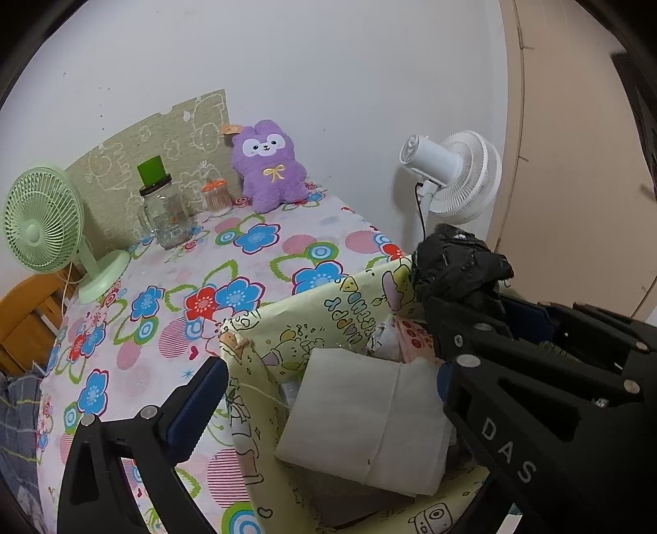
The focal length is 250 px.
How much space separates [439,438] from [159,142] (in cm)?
67.6

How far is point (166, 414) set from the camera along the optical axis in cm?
6.4

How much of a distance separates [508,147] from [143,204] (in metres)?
1.319

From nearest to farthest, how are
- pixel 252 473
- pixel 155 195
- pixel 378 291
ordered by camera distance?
pixel 252 473 → pixel 378 291 → pixel 155 195

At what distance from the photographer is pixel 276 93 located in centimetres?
45.7

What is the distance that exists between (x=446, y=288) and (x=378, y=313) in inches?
3.16

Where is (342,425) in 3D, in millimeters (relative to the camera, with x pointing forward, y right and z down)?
(116, 6, 71)

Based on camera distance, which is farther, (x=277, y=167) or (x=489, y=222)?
(x=489, y=222)

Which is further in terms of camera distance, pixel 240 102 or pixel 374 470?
pixel 240 102

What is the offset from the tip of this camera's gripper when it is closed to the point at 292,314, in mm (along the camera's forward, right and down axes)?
(33, -25, -17)

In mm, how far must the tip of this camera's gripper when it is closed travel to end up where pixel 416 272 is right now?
67

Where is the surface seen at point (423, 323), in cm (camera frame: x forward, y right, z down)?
(20.0, 7.7, 3.1)

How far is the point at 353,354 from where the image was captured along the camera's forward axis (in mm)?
147

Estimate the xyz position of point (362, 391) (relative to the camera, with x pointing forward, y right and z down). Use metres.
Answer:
(0.125, 0.017, 0.055)

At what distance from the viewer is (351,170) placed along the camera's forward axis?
26.51 inches

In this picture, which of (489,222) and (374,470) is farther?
(489,222)

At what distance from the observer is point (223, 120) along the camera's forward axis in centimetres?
45.0

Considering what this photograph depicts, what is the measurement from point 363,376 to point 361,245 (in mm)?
262

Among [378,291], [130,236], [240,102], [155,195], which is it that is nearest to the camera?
[378,291]

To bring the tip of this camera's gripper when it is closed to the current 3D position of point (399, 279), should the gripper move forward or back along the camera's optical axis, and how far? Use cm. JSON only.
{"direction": "forward", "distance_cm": 5.2}

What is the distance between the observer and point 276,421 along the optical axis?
0.149 m

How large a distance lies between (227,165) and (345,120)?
33.0 cm

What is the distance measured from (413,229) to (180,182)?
80.4 centimetres

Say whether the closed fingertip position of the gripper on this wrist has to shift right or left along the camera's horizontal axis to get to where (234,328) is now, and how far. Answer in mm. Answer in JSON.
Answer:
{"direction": "left", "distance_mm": 61}

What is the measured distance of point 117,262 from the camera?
416 millimetres

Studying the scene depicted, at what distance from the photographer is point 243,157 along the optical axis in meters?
0.453

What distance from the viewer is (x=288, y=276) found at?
333mm
